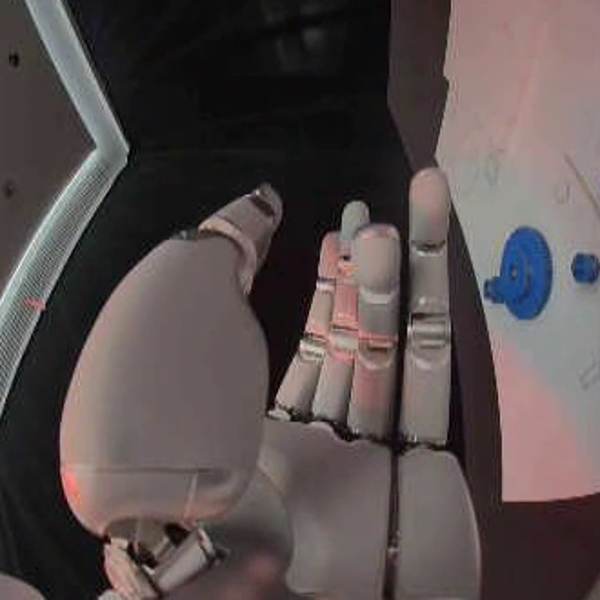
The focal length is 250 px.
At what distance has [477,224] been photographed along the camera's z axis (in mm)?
249

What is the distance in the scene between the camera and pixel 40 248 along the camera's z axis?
678 mm

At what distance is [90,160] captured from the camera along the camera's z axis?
0.890m

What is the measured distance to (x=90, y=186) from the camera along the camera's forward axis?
88.4 cm

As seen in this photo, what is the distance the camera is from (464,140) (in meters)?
0.251

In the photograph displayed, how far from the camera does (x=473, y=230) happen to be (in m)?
0.260

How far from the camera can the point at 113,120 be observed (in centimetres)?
97.8

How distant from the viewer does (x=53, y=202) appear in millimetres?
747
